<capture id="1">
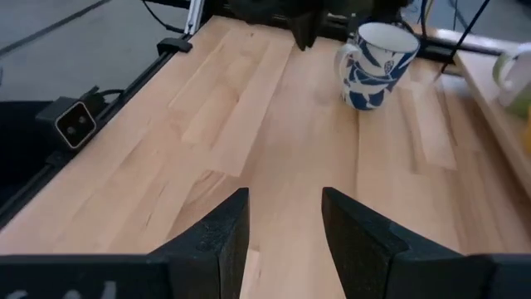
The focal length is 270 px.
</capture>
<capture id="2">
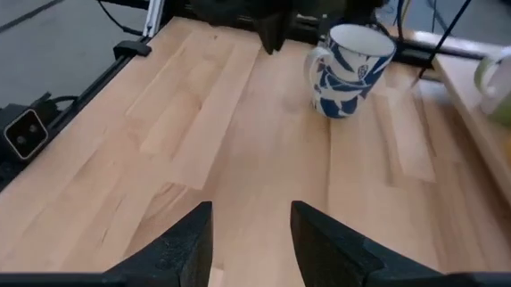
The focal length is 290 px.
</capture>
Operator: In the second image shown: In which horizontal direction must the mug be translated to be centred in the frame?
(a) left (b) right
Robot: (a)
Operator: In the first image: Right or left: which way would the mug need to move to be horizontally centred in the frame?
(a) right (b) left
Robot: (b)
